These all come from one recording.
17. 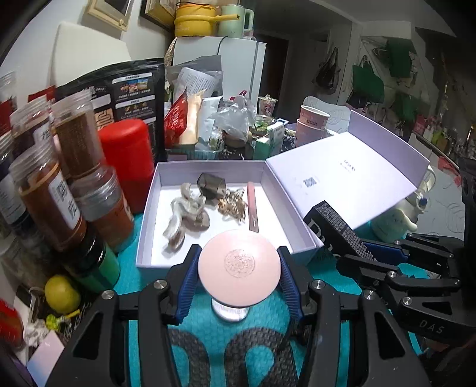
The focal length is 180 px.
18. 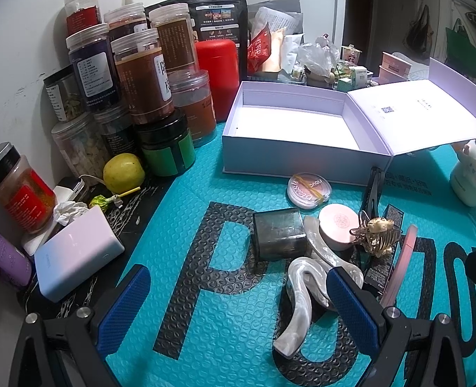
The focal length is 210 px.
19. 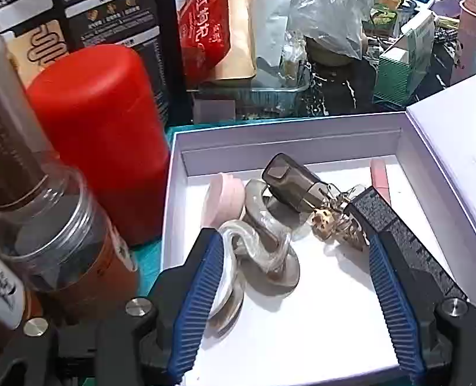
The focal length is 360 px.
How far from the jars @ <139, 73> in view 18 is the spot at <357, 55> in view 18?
~88.5 centimeters.
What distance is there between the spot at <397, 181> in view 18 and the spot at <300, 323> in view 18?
~27.7 centimeters.
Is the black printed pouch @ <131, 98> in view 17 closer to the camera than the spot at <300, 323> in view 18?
No.
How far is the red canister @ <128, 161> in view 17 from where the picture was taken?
~23.6 centimeters.
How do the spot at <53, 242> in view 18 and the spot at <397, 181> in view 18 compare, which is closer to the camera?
The spot at <53, 242> in view 18.
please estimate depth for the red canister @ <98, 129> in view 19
~22.5 centimeters.
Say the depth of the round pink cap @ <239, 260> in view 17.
~10.2 centimeters.
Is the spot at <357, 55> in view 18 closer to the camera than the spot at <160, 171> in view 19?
No.
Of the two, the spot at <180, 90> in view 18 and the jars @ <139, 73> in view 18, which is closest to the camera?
The jars @ <139, 73> in view 18.
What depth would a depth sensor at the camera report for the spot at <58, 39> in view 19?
~26.8 centimeters.
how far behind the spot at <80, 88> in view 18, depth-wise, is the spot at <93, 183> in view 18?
~8.8 centimeters.
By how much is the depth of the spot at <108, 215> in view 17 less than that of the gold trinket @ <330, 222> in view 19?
8.6 centimeters.
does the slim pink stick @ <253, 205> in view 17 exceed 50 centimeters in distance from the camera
No.
